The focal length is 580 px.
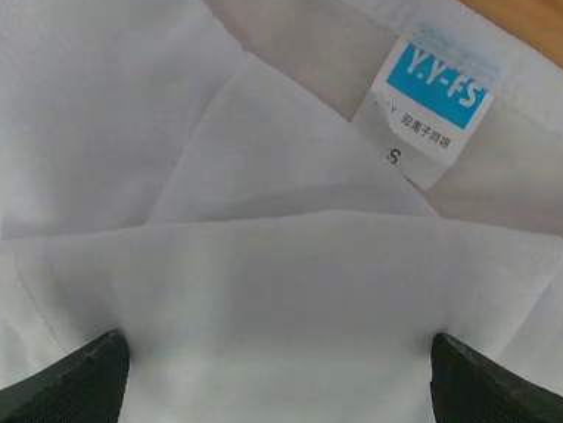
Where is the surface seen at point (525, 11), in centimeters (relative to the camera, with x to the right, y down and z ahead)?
(5.2, -4.3, 12.7)

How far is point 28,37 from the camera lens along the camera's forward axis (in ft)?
0.393

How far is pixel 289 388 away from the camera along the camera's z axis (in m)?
0.146

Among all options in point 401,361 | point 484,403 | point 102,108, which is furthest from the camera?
point 401,361

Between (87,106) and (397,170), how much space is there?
0.226 feet

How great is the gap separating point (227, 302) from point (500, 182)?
2.82 inches

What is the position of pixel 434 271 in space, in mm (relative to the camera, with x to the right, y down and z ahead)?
(36, 15, 137)

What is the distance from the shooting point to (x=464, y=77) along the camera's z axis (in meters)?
0.130

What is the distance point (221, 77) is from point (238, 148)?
0.049 feet

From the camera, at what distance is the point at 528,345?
0.473ft

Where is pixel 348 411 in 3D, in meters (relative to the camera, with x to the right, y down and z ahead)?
(0.018, 0.054, 0.149)

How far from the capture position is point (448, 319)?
0.460ft

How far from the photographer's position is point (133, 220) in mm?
133

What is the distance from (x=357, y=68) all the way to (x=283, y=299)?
55mm

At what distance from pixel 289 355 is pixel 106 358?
0.145 ft

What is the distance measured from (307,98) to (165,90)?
0.030 metres

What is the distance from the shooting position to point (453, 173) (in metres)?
0.137

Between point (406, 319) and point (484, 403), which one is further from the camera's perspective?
point (406, 319)

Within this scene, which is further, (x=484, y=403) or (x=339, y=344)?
(x=339, y=344)

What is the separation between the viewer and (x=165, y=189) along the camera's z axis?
0.130 meters

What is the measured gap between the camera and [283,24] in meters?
0.125

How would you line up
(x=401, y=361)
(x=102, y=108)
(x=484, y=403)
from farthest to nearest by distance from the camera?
(x=401, y=361), (x=102, y=108), (x=484, y=403)

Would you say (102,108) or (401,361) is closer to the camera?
(102,108)
